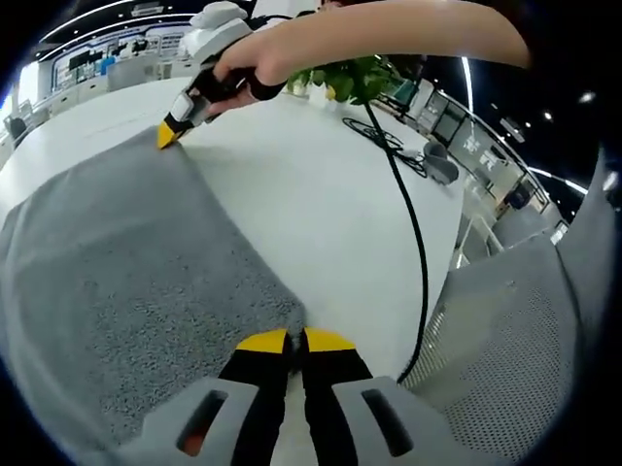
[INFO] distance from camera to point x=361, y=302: 0.17 m
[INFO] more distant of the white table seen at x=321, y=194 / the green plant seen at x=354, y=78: the green plant
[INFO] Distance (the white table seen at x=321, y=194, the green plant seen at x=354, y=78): 0.49 m
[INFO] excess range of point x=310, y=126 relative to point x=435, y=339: 0.27 m
